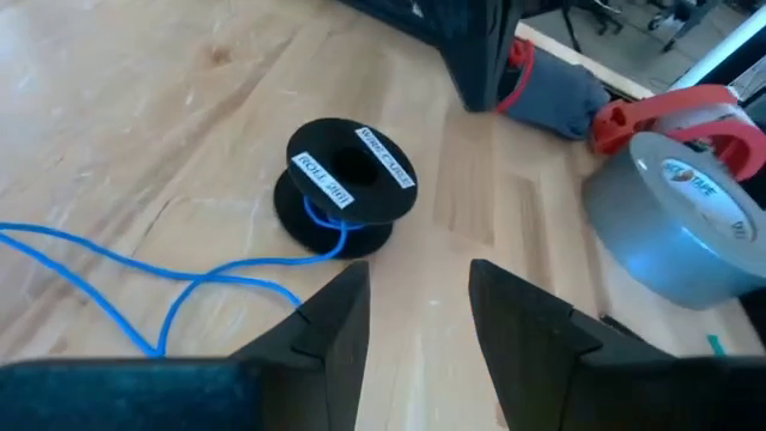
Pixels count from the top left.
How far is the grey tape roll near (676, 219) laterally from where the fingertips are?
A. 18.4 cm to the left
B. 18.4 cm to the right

B

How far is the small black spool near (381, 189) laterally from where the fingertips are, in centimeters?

1.1 cm to the left

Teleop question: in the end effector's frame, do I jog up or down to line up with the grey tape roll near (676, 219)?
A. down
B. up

A

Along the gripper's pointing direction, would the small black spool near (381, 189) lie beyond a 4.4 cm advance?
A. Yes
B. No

A

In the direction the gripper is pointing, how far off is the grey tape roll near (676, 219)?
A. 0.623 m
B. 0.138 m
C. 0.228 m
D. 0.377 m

B

